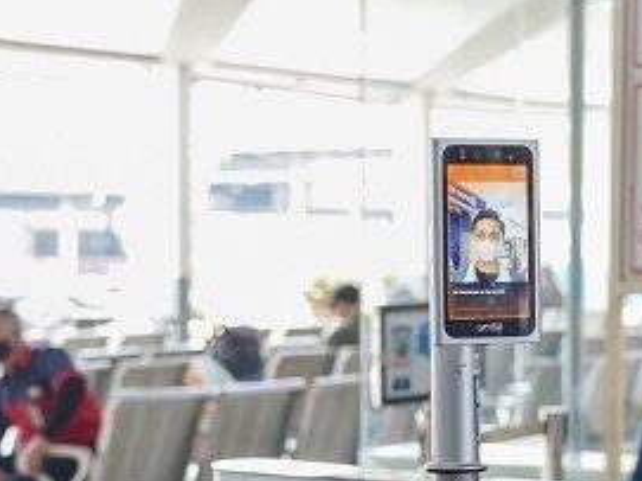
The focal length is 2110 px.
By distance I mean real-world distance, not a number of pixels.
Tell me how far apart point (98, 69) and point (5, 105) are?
97 cm

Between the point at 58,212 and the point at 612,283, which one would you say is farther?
the point at 58,212

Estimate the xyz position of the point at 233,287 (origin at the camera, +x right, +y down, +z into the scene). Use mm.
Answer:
(-895, 483, 21567)

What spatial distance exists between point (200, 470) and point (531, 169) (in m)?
6.29

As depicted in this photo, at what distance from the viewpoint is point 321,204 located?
22.0 metres

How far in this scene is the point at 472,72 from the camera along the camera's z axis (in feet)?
22.8

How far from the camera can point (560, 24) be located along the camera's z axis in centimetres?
659

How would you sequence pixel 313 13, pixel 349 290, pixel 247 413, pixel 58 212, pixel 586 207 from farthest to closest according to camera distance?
1. pixel 58 212
2. pixel 313 13
3. pixel 349 290
4. pixel 247 413
5. pixel 586 207

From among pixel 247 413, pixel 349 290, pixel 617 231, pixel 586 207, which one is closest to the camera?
pixel 617 231

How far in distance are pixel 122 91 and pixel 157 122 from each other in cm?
50

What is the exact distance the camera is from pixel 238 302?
71.3 feet

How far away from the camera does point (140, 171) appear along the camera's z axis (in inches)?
823

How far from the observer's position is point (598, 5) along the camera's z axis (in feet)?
21.2

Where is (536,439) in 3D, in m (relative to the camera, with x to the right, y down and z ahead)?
(0.67, 0.62, 6.61)

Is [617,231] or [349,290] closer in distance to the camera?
[617,231]

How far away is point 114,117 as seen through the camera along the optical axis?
68.1 ft

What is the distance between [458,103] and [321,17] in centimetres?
1065

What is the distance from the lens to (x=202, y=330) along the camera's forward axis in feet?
68.5

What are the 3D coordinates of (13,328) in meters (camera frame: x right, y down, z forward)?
(-1.35, 0.39, 9.30)

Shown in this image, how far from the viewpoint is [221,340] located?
13.5 metres

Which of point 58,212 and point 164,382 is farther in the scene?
point 58,212

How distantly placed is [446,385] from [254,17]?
48.0 feet

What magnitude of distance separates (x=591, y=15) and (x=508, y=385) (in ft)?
4.13
